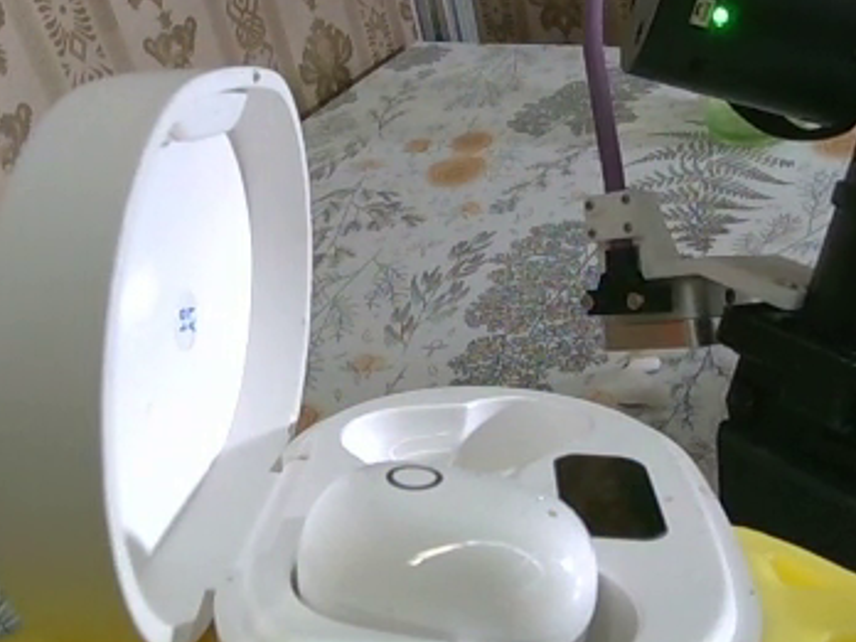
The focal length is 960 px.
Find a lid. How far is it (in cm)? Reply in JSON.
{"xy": [141, 313], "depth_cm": 7.7}
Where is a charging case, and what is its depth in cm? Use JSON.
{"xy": [148, 485], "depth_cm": 7.4}
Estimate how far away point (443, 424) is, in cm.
9.6
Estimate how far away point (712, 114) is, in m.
0.586
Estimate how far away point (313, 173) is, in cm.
66.2
